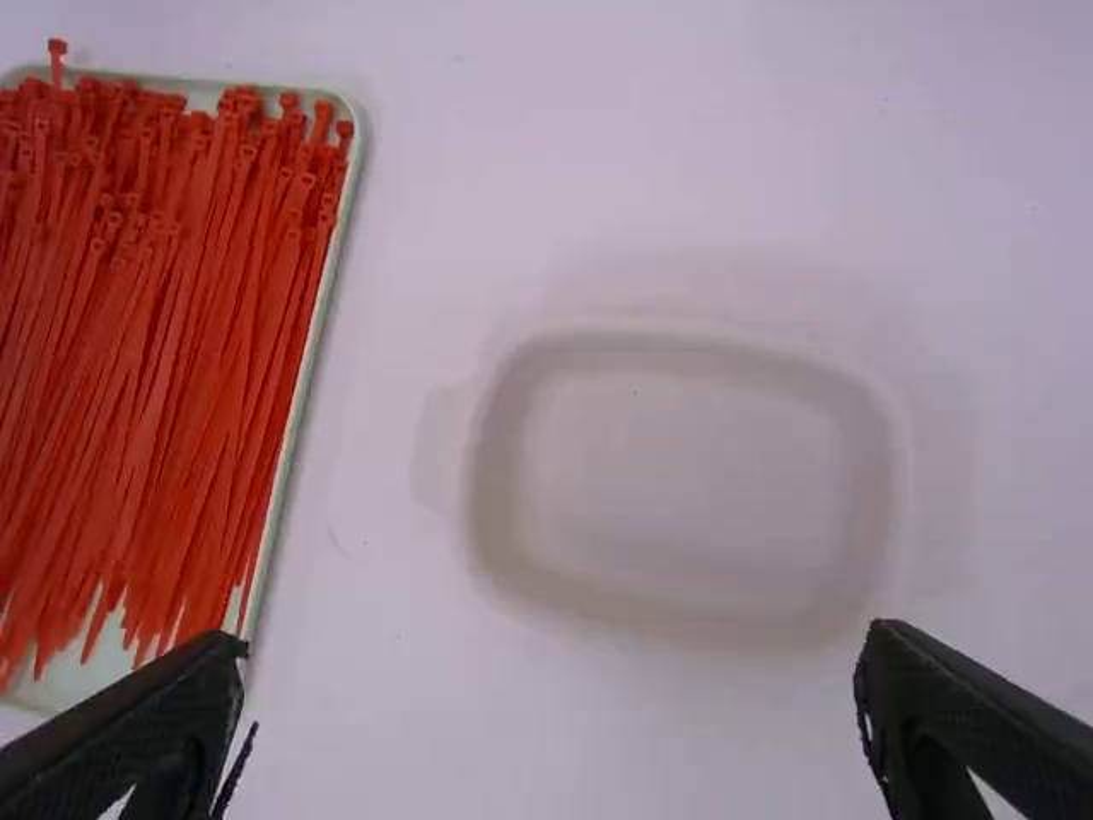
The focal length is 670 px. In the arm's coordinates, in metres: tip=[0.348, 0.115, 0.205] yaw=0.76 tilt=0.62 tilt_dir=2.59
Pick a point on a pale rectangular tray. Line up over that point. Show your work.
Pale rectangular tray: at (52, 684)
Going straight down, the gripper lands at: (641, 557)
Gap right in the picture ≈ -0.333 m
Gap up in the picture ≈ -0.073 m
Picture right, in the arm's axes = (cos(yaw), sin(yaw)) = (cos(0.76), sin(0.76)) = (0.725, 0.689)
Picture up, in the arm's axes = (-sin(yaw), cos(yaw)) = (-0.689, 0.725)
Move = gap right × picture right + gap up × picture up = -0.333 × (0.725, 0.689) + (-0.073) × (-0.689, 0.725) = (-0.191, -0.282) m
Goal = tip + move = (0.348, 0.115) + (-0.191, -0.282) = (0.157, -0.167) m
Length of the move = √((-0.191)² + (-0.282)²) = 0.341 m
Lined up already (within 0.02 m)? 0.341 ≥ 0.02, so no
